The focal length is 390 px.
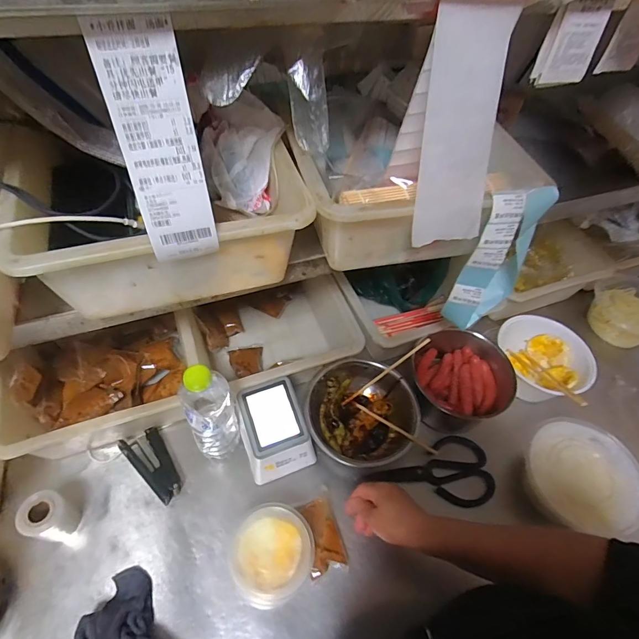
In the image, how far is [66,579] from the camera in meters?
0.523

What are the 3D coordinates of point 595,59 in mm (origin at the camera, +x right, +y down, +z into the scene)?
(284, -269, 405)

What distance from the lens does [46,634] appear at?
19.32 inches

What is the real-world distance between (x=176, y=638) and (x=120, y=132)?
576 mm

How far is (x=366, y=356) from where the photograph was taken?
2.534ft

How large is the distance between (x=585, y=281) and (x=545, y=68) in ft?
1.867

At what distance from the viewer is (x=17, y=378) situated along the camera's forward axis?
1.818ft

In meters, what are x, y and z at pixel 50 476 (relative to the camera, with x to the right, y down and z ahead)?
(-0.414, 0.241, 0.602)

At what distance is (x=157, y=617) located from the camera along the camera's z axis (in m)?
0.507

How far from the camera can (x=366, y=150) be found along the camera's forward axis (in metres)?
0.530

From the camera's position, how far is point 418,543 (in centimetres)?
46.5

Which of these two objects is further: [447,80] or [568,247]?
[568,247]

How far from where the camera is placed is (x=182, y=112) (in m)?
0.289

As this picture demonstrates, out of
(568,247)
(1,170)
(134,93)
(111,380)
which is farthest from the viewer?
(568,247)

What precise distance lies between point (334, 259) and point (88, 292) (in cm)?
26.5

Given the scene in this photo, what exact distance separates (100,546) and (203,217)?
19.61 inches

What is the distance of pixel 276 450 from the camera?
1.852 feet

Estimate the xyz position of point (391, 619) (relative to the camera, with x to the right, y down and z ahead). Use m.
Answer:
(0.098, 0.410, 0.535)

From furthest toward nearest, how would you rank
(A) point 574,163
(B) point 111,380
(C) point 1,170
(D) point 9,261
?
1. (A) point 574,163
2. (B) point 111,380
3. (C) point 1,170
4. (D) point 9,261

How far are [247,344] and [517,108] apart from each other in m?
0.602

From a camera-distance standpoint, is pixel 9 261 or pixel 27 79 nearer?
pixel 9 261

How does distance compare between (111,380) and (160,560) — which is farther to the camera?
(111,380)

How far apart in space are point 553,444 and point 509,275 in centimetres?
28.3
